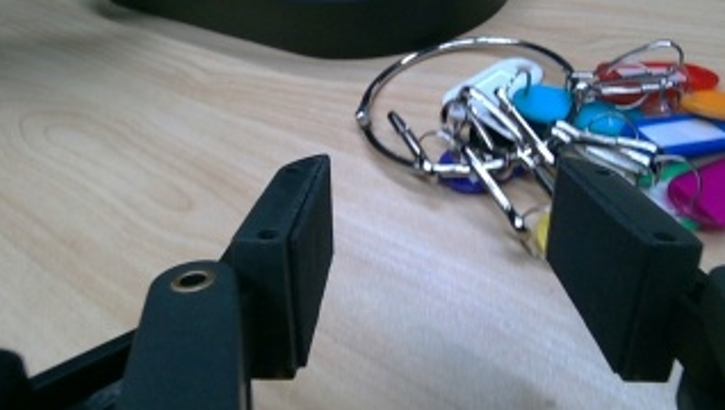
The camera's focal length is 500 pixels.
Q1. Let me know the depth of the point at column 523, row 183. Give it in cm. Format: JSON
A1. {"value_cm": 16.4}

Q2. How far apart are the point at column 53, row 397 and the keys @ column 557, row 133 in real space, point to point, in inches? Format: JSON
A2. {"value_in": 5.8}

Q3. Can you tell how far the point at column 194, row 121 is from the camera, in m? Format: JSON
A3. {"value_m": 0.221}

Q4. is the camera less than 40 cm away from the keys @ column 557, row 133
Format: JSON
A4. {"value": true}

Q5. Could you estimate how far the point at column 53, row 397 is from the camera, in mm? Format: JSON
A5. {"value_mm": 65}

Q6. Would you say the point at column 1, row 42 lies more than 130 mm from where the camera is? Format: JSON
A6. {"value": true}

